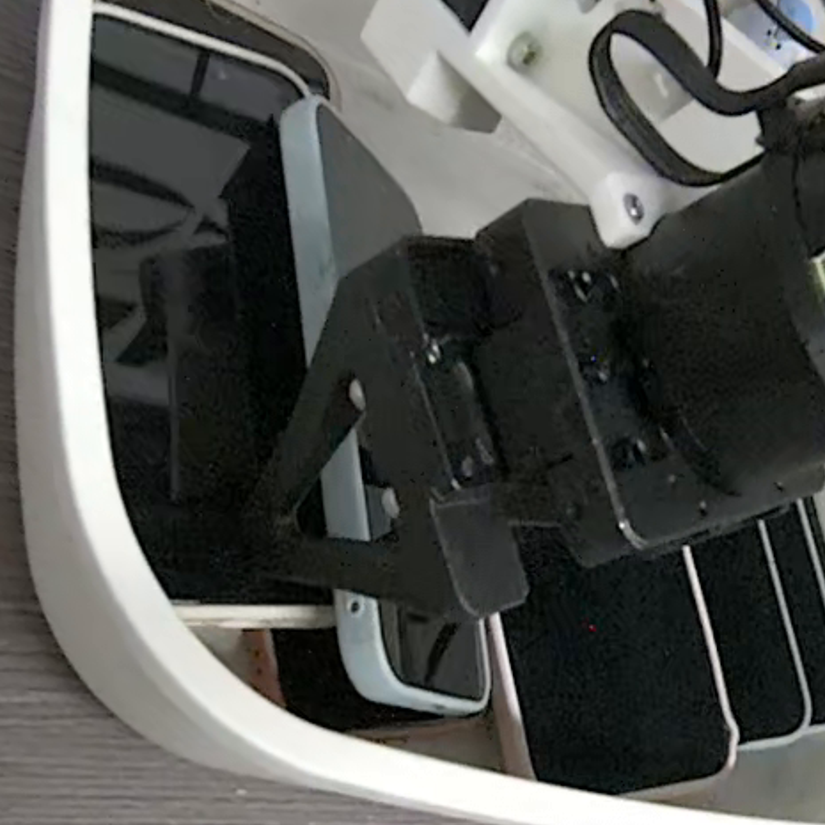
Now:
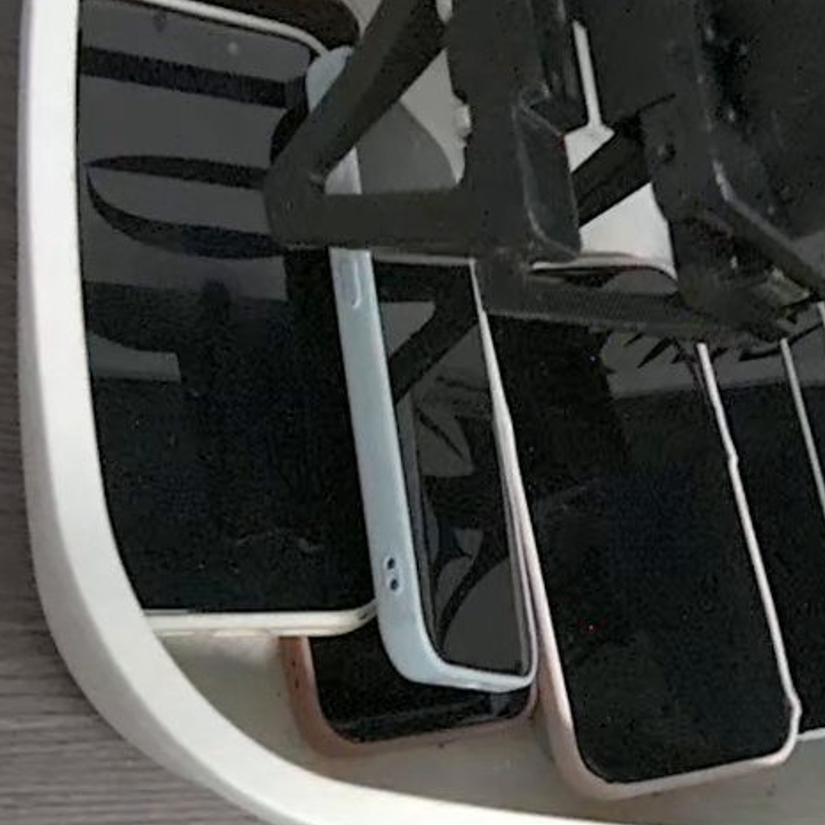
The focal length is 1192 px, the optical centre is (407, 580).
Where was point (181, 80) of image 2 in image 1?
[176, 106]
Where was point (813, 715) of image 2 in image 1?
[752, 734]
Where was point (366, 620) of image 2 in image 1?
[327, 624]
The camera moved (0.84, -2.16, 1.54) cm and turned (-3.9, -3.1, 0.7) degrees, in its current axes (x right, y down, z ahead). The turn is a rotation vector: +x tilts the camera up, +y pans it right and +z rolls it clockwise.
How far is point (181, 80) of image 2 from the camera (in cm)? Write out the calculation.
Same point in image 1: (176, 106)
Lens distortion: small, but non-square pixels can throw off triangulation
Estimated depth ≈ 29.9 cm
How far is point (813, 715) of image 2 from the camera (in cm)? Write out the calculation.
Same point in image 1: (752, 734)
Lens distortion: small, but non-square pixels can throw off triangulation
Estimated depth ≈ 35.5 cm
